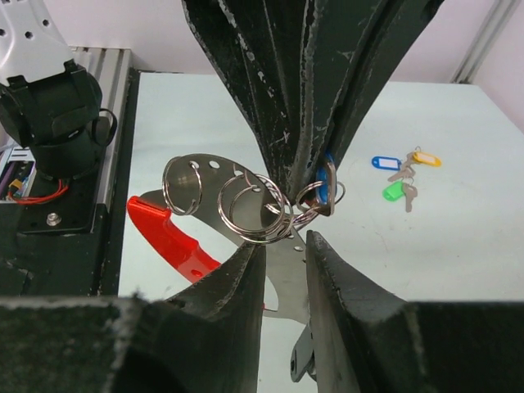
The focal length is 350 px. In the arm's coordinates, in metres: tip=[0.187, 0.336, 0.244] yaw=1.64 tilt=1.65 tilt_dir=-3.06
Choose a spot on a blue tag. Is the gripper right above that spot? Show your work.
Blue tag: at (384, 163)
Spot straight below the gripper: (285, 238)
Gap right in the picture ≈ 0.188 m
Gap up in the picture ≈ 0.329 m
Picture right, in the arm's axes = (cos(yaw), sin(yaw)) = (cos(1.64), sin(1.64)) = (-0.069, 0.998)
Picture up, in the arm's axes = (-sin(yaw), cos(yaw)) = (-0.998, -0.069)
Move = gap right × picture right + gap up × picture up = 0.188 × (-0.069, 0.998) + 0.329 × (-0.998, -0.069) = (-0.341, 0.165) m
Target = tip + move = (0.187, 0.336) + (-0.341, 0.165) = (-0.154, 0.501) m
Length of the move = √((-0.341)² + 0.165²) = 0.379 m
Lined up (within 0.02 m)? 0.379 ≥ 0.02, so no
